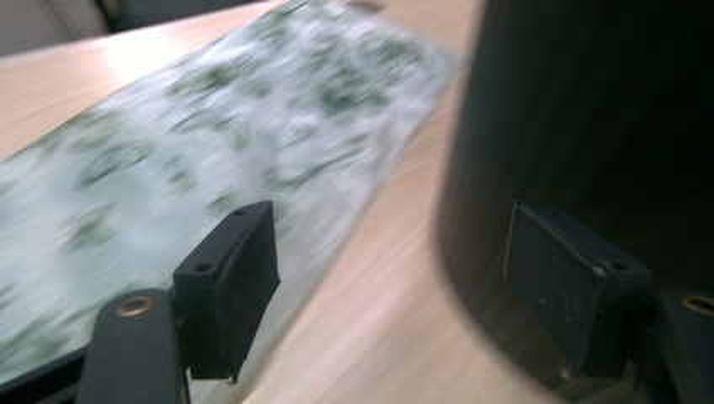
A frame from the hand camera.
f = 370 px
Question: Report the depth value at the bin seen at [588, 127]. (Unit: mm) Roughly is fine. Write numbers in words.
Answer: one hundred three millimetres

Question: What distance separates point [639, 361] from the bin seen at [588, 127] in mm? Roughly is fine. Write numbers in words.
Answer: sixty-five millimetres

Question: point [243, 221] further from lens than point [288, 133]
True or false?
Answer: false

Question: How far away does point [37, 356] sit from the point where this was shot in mm? Roughly is fine. Write numbers in words.
Answer: one hundred sixty-two millimetres

Question: What distance is point [371, 101] from the camera at in mm? Roughly is fine. Write numbers in words.
Answer: three hundred twenty-two millimetres

Question: Measure point [37, 356] to point [288, 133], straight line. (Unit: mm) Roughly is fine. Write numbers in words.
Answer: one hundred ninety-three millimetres

Question: Am I right that point [91, 71] is closer to the camera than point [637, 283], or not? True or false?
Answer: false

